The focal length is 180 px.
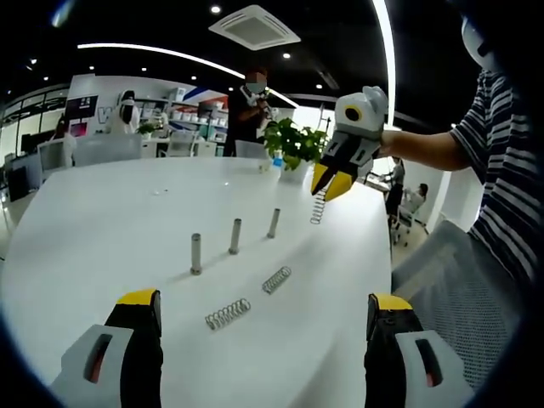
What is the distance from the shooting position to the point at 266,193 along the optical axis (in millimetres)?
628

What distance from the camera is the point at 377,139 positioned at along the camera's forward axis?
0.223m

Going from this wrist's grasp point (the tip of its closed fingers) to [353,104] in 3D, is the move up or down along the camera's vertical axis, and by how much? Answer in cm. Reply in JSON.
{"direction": "up", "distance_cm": 21.0}

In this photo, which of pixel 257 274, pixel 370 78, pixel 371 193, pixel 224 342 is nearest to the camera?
pixel 224 342

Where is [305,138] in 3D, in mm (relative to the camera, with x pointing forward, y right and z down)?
(829, 184, -360)

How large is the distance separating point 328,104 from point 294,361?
20.090ft

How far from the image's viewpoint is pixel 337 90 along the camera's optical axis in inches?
153.18

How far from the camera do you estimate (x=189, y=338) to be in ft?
0.422

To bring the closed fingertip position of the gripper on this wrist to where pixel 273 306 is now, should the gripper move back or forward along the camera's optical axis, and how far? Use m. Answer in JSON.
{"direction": "forward", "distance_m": 0.079}

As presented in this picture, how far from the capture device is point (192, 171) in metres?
0.735

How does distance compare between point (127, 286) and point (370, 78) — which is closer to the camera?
point (127, 286)

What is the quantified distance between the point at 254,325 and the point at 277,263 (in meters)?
0.125

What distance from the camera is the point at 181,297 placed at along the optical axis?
17.4 cm

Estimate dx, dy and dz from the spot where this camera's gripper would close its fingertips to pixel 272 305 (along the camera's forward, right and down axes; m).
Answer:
(0.081, 0.001, 0.057)

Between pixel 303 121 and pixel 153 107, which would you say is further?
pixel 303 121

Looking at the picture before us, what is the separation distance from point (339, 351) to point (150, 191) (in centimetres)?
55.0

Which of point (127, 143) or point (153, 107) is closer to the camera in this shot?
point (127, 143)

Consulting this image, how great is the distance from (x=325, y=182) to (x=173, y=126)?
16.814ft

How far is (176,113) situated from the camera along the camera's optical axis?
3.933m

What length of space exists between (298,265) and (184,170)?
2.191 feet

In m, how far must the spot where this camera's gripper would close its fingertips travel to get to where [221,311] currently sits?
0.091

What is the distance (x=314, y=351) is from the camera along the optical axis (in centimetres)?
14.0

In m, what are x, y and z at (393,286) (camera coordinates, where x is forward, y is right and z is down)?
(0.292, 0.268, 0.164)

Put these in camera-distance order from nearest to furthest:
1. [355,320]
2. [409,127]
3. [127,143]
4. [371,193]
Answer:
[355,320]
[127,143]
[371,193]
[409,127]

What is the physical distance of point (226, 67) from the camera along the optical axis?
3.301 meters

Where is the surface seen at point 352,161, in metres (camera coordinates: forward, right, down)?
(0.230, 0.119, -0.069)

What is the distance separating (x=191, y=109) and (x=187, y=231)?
17.362ft
